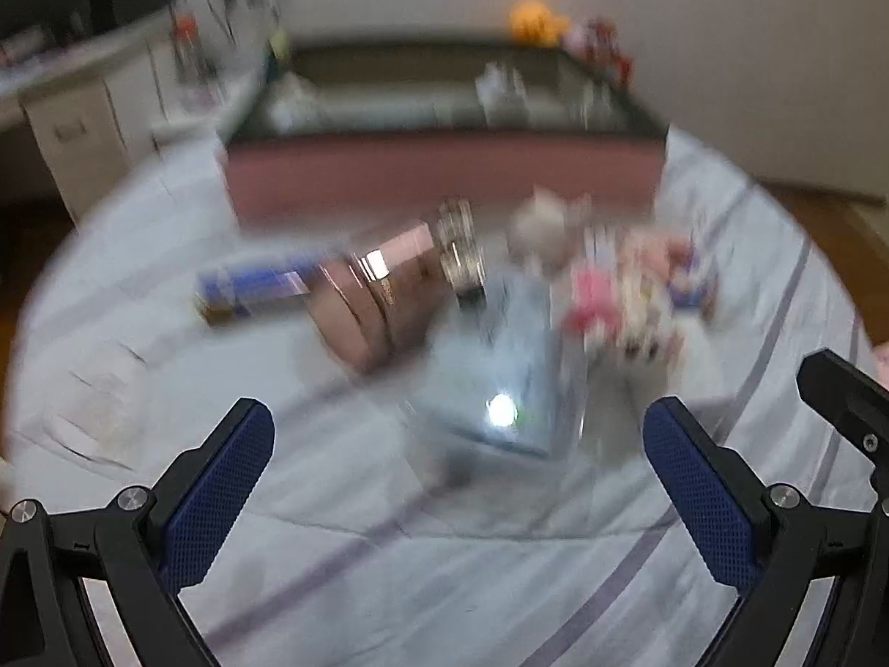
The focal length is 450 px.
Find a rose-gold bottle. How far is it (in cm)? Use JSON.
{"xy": [374, 303], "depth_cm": 16.4}
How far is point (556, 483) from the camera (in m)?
0.144
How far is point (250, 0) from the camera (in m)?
1.084
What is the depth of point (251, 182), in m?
0.237
